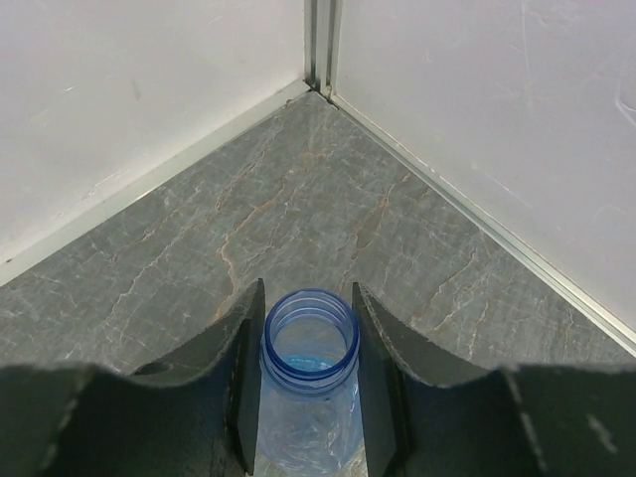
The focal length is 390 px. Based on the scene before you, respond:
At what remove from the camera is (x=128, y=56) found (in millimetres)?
324

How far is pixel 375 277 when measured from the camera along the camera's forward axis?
0.359 meters

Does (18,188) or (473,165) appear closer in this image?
(18,188)

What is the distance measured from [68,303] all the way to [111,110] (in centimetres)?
17.7

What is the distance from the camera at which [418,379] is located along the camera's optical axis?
6.2cm

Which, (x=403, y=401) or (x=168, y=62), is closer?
(x=403, y=401)

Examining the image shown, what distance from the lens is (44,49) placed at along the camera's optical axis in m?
0.279

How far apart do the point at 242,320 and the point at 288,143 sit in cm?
34.8

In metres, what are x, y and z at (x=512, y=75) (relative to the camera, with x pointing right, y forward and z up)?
(0.163, 0.320, 0.137)

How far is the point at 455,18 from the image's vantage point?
32.6 centimetres

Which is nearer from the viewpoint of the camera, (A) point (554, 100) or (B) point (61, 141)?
(A) point (554, 100)

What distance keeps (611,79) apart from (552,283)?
7.10 inches

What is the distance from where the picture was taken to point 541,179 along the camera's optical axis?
36.0 centimetres

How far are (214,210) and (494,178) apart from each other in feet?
0.947

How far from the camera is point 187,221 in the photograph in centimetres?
38.2

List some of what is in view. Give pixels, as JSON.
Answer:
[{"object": "uncapped blue bottle", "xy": [309, 423]}]

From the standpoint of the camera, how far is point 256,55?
422 mm

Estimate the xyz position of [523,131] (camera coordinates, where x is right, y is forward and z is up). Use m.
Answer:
(0.185, 0.345, 0.096)
